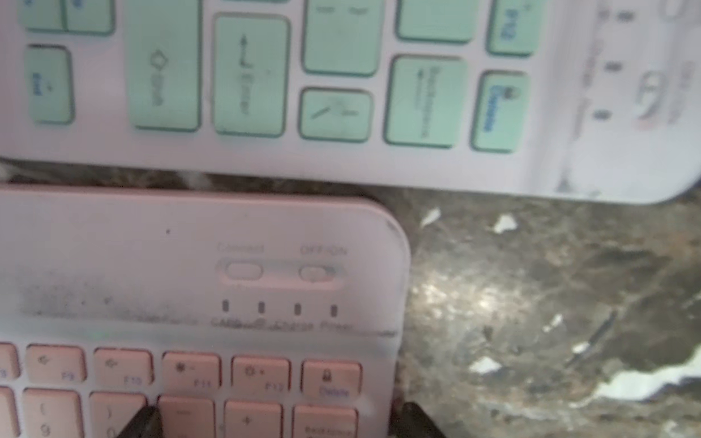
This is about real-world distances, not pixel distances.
Checking: how far is the point at (x=368, y=218) from the point at (x=324, y=302)? I get 2.0 centimeters.
From where this photo was taken, how far away is the point at (x=368, y=218)? Depth: 8.4 centimeters.
how far apart the point at (x=259, y=300) and the point at (x=353, y=387) The distance is about 3.0 centimeters.
What is the distance between the camera and the point at (x=353, y=387)? Its depth is about 9.3 centimeters.
depth from camera for the point at (x=324, y=302) It's about 8.7 centimeters away.
